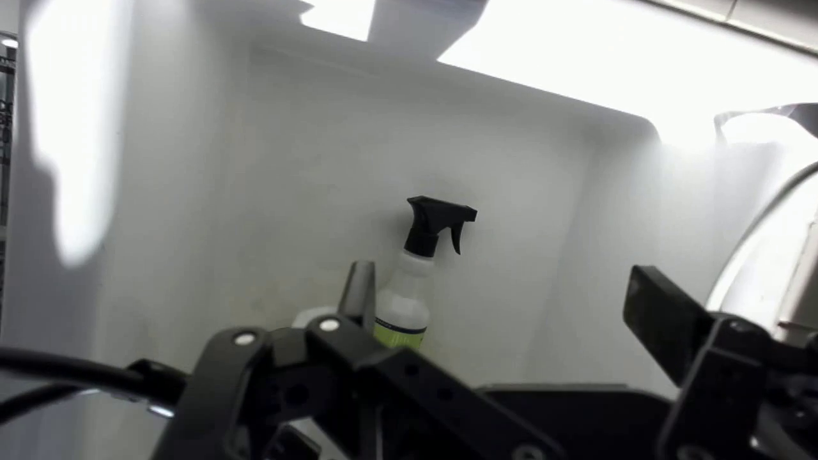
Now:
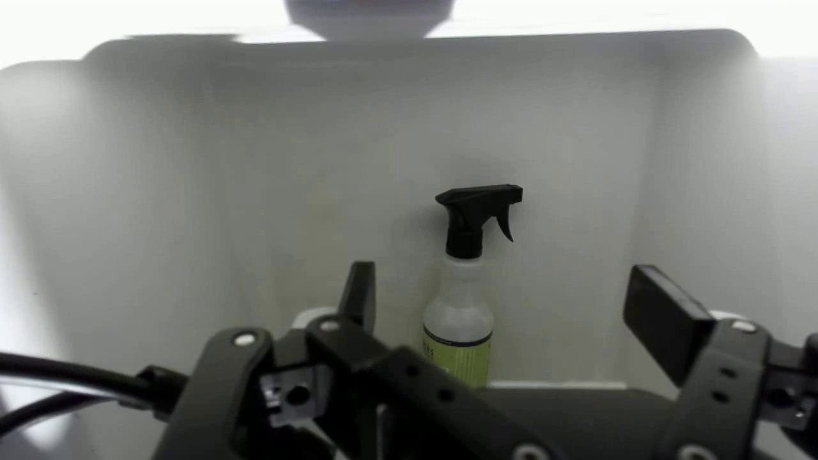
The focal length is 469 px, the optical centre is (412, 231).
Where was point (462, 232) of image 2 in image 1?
[422, 232]
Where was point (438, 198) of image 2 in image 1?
[410, 199]
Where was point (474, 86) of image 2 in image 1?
[457, 120]
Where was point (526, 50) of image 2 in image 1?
[502, 103]
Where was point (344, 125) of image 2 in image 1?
[347, 122]
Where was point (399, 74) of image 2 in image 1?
[402, 94]
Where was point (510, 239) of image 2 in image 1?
[457, 251]
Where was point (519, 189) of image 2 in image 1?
[474, 211]
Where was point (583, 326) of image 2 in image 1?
[500, 345]
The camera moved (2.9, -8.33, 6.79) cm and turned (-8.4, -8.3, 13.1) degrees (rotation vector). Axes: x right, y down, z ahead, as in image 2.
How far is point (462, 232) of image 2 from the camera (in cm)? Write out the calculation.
Match in image 1: (422, 232)
Lens distortion: small
With the camera's turn undone = (422, 232) rotated by (8.4, 8.3, -13.1) degrees = (483, 153)
Disparity in y = 153 − 232 = -79 px
Pixels from centre = 153 − 231 = -78 px
Depth = (focal length × move down − pixels from centre × move ahead) / disparity = (469 × (-8.33) − (-78) × 6.79) / (-79) = (-3906.77 − (-529.62)) / (-79) = -3377.15 / (-79) = 42.7 cm
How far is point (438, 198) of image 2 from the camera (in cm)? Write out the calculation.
Match in image 1: (410, 199)
Lens distortion: small
With the camera's turn undone = (410, 199) rotated by (8.4, 8.3, -13.1) degrees = (463, 122)
Disparity in y = 122 − 198 = -76 px
Pixels from centre = 122 − 231 = -109 px
Depth = (focal length × move down − pixels from centre × move ahead) / disparity = (469 × (-8.33) − (-109) × 6.79) / (-76) = (-3906.77 − (-740.11)) / (-76) = -3166.66 / (-76) = 41.7 cm
